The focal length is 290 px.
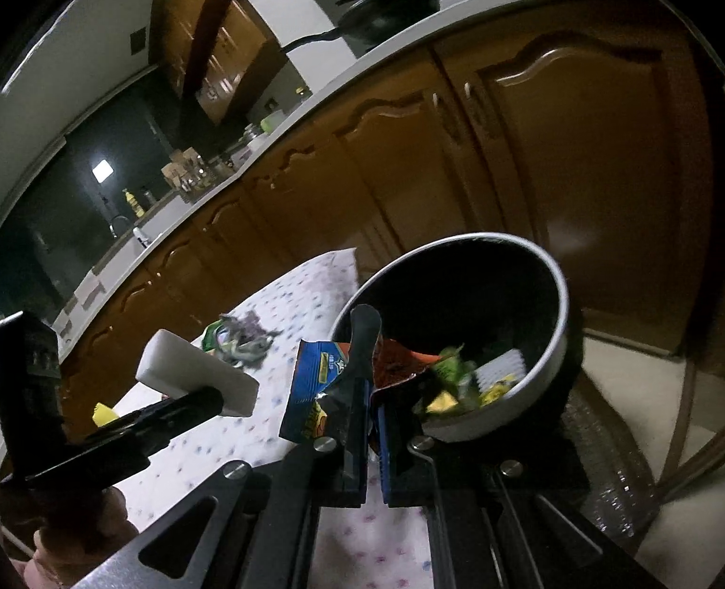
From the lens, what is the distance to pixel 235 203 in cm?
147.6

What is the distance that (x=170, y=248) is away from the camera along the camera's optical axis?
1.305 metres

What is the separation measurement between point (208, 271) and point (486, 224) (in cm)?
141.3

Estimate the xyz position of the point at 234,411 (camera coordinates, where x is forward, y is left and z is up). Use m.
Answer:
(0.166, 0.084, -0.075)

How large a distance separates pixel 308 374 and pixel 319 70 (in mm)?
1239

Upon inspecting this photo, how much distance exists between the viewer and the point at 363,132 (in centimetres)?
65.4

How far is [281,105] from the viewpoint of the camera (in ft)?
5.235

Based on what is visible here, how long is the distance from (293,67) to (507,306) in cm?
174.9

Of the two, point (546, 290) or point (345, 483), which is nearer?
point (345, 483)

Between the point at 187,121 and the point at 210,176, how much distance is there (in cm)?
69.0

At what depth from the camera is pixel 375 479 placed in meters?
0.165

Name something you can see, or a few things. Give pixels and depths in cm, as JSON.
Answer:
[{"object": "bin", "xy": [556, 289], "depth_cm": 17.0}]

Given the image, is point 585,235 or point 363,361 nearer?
point 363,361

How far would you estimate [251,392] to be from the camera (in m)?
0.180

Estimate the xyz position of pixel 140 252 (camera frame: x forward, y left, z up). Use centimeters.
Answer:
(157.1, 153.6, 31.8)

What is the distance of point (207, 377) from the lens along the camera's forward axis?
15.4 centimetres

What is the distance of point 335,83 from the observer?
0.553 meters

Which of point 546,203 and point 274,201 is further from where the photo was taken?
point 274,201
